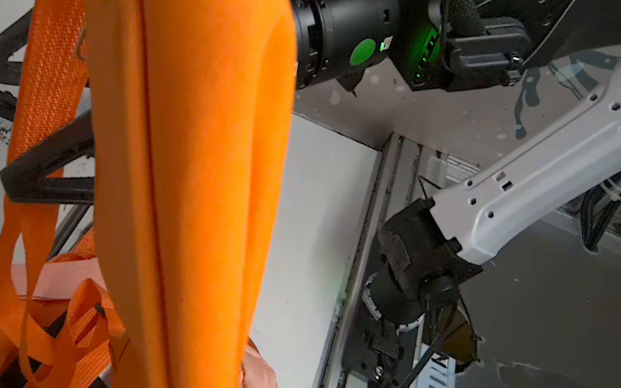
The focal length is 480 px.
What's the camera depth reading for point x=451, y=296? Measure in centimetres. Reply in plain English.
Answer: Point x=451, y=296 is at a depth of 51 centimeters.
What's the range from the camera to point x=449, y=240? Measure in centimetres. Reply in plain English.
Answer: Point x=449, y=240 sits 49 centimeters from the camera.
What is the true 3D distance from point x=449, y=240 to point x=59, y=313? Measure in centimetres. Reply in plain English.
Answer: The real-world distance between point x=449, y=240 and point x=59, y=313 is approximately 38 centimeters.
Checking: how far is point x=280, y=106 from my camera right now? Measure in centimetres. Reply in plain English.
Answer: The camera depth at point x=280, y=106 is 7 centimeters.
Distance of point x=59, y=313 from camera < 20 centimeters?
Answer: No
Along the viewing direction, how far away is point x=563, y=343? Measure in centimetres. Reply in plain English.
Answer: The estimated depth of point x=563, y=343 from the camera is 68 centimeters.
Point x=280, y=106 to point x=563, y=343, how far? Measure in centimetres. Reply in plain English.
Answer: Going straight from point x=280, y=106 to point x=563, y=343 covers 70 centimeters.
